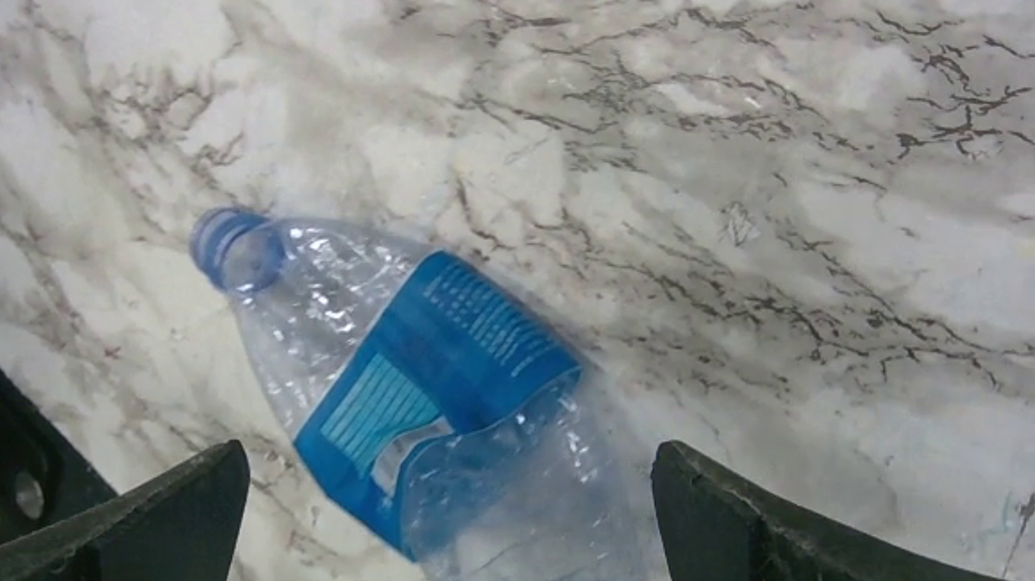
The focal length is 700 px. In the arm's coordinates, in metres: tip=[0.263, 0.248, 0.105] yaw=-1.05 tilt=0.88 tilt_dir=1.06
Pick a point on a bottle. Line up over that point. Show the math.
Bottle: pixel (435, 408)
Spot straight below the gripper: (601, 393)
Gap right in the picture ≈ -0.046 m
Gap up in the picture ≈ -0.005 m
Picture right, in the arm's axes = (cos(yaw), sin(yaw)) = (cos(-1.05), sin(-1.05)) = (0.498, -0.867)
Picture up, in the arm's axes = (-sin(yaw), cos(yaw)) = (0.867, 0.498)
Move = gap right × picture right + gap up × picture up = -0.046 × (0.498, -0.867) + (-0.005) × (0.867, 0.498) = (-0.027, 0.037) m
Goal = tip + move = (0.263, 0.248) + (-0.027, 0.037) = (0.236, 0.285) m
Distance to move = √((-0.027)² + 0.037²) = 0.046 m
Lined up before moving (within 0.02 m)? 0.046 ≥ 0.02, so no
